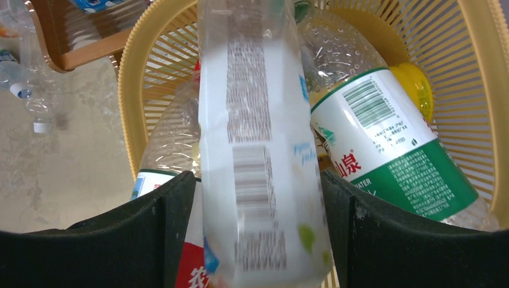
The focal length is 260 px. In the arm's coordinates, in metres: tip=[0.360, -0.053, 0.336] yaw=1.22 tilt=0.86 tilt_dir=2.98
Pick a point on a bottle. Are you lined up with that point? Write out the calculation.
Bottle: pixel (388, 153)
Going straight down, the gripper lands at: (256, 175)
Gap right in the image ≈ 0.073 m
Gap up in the image ≈ 0.012 m
Image right, in the arm's axes = (cos(yaw), sin(yaw)) = (cos(1.22), sin(1.22)) = (0.344, 0.939)
Image up, in the arm's axes = (-sin(yaw), cos(yaw)) = (-0.939, 0.344)
Move = gap right × image right + gap up × image up = 0.073 × (0.344, 0.939) + 0.012 × (-0.939, 0.344) = (0.014, 0.073) m
Target = tip + move = (0.360, -0.053) + (0.014, 0.073) = (0.374, 0.020) m
Length of the move = √(0.014² + 0.073²) = 0.074 m
Lined up (within 0.02 m)? 0.074 ≥ 0.02, so no
